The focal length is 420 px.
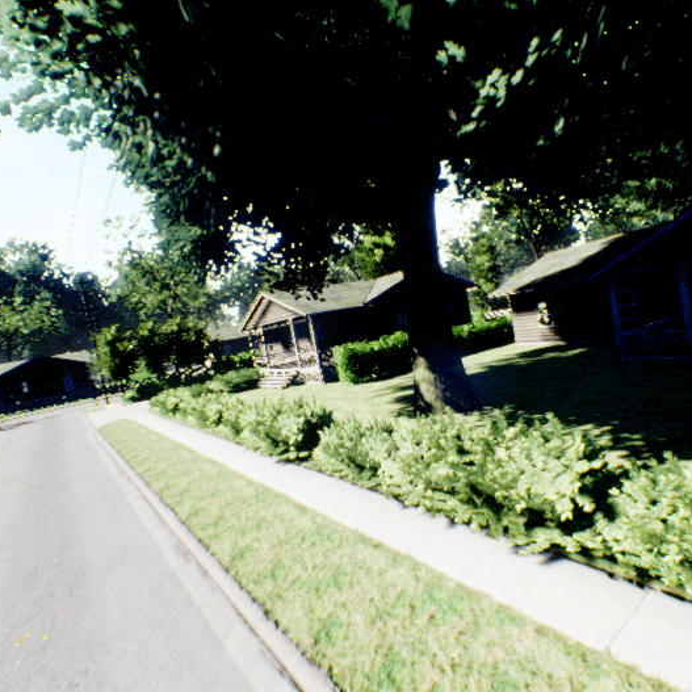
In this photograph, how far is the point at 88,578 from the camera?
753 cm

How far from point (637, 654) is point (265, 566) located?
480 centimetres

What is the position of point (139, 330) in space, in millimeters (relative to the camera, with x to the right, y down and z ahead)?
(-19041, -1451, 40290)

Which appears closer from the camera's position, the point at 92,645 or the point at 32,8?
the point at 92,645

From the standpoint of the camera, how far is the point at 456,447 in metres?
7.01

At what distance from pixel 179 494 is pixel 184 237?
8405 millimetres

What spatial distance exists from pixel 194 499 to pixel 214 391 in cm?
2144

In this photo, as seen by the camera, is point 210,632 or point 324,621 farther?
point 210,632

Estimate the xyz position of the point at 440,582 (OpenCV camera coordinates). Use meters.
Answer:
(1.21, 2.98, 5.24)

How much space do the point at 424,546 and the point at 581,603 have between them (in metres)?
2.20

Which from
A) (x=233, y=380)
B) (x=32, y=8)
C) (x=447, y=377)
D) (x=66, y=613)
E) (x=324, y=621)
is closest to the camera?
(x=324, y=621)

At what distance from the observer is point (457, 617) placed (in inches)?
180

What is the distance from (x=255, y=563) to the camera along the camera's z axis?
6618 mm

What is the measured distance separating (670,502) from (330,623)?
4.14 meters

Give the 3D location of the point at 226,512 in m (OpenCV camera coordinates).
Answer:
(-2.45, 3.47, 8.89)

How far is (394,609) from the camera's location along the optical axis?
4.92 metres

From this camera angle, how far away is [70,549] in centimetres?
892

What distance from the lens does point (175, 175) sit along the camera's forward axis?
14.3 metres

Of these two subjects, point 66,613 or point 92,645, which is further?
point 66,613

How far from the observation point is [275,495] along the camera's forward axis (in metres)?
9.29

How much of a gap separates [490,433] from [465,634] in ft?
11.9

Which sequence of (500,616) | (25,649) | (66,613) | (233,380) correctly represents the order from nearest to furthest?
(500,616), (25,649), (66,613), (233,380)

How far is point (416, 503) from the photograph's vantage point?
752 centimetres
